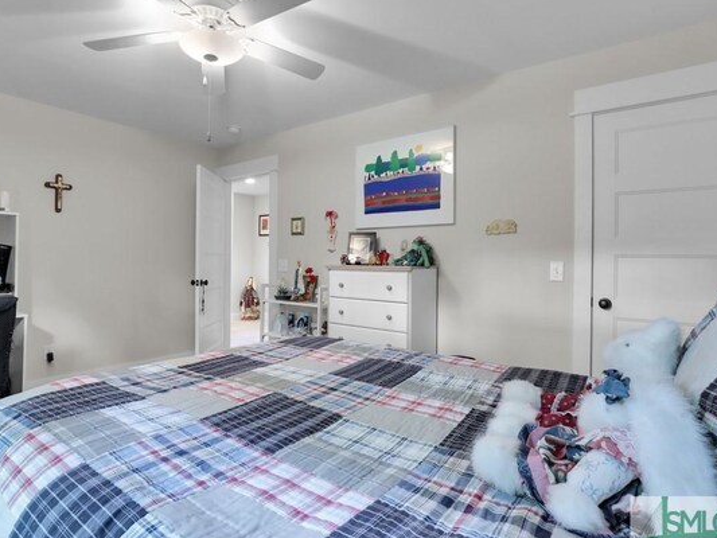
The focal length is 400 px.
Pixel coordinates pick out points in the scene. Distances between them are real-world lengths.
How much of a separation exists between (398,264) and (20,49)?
2.75 m

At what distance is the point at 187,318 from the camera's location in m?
4.22

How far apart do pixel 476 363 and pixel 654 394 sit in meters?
1.04

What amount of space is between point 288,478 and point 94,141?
3794 mm

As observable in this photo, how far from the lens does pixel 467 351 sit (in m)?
2.85

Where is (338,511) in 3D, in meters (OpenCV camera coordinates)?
(-0.04, 0.41, 0.67)

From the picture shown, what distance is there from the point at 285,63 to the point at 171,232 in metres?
2.67

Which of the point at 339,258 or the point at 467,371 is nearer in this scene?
the point at 467,371

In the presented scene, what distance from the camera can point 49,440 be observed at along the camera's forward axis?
2.78ft

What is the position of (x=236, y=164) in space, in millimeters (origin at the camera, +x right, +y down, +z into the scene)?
(-1331, -1126, 4199)

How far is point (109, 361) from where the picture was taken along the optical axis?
3.55 metres

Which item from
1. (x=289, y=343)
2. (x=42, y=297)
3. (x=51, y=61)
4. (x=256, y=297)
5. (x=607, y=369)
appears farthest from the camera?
(x=256, y=297)

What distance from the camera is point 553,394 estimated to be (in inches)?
46.6

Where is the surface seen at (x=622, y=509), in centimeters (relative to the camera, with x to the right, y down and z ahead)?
(40, 37, 63)

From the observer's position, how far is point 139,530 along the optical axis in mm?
608

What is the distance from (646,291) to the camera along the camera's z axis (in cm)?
232

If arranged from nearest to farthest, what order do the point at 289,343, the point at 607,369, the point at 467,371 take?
1. the point at 607,369
2. the point at 467,371
3. the point at 289,343

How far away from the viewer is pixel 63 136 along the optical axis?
322cm

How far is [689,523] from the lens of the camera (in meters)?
0.56

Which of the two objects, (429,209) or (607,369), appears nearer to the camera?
(607,369)

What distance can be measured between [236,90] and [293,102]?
1.51 ft

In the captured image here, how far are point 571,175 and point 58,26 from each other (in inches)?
119
